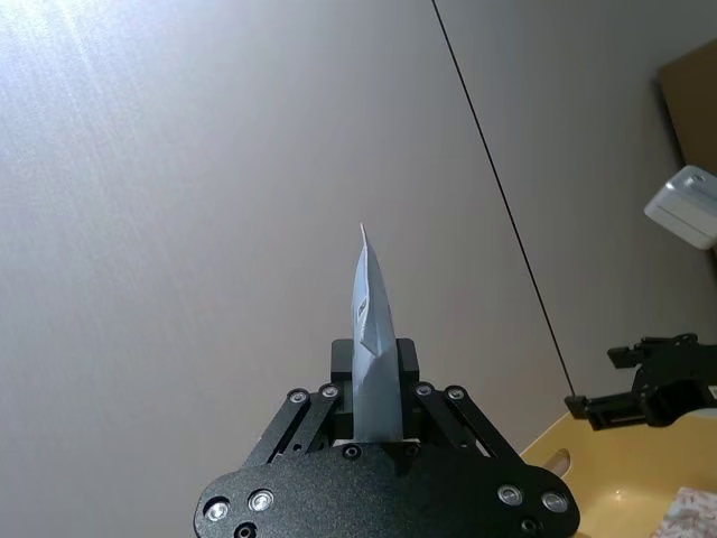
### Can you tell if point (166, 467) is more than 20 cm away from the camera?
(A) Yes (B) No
(A) Yes

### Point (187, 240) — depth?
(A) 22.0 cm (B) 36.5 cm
(B) 36.5 cm

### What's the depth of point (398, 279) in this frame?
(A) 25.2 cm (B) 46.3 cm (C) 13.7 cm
(B) 46.3 cm

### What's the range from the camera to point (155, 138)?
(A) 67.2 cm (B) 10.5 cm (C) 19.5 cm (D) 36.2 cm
(D) 36.2 cm

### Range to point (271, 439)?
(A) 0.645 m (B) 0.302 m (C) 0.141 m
(C) 0.141 m

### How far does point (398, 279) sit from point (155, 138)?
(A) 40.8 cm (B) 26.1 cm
(B) 26.1 cm

